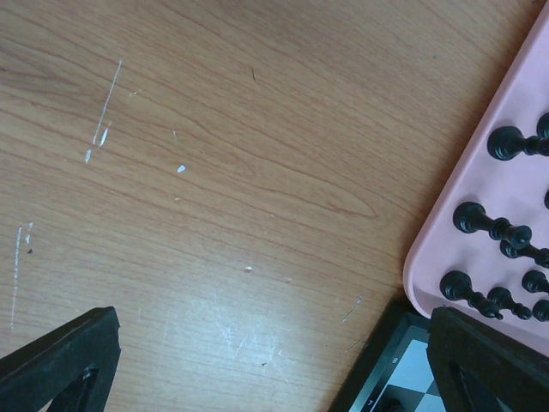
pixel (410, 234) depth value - 19.6 centimeters
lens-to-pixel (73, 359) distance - 7.4 centimeters
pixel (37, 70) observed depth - 13.3 centimeters
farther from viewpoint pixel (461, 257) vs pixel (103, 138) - pixel (461, 257)
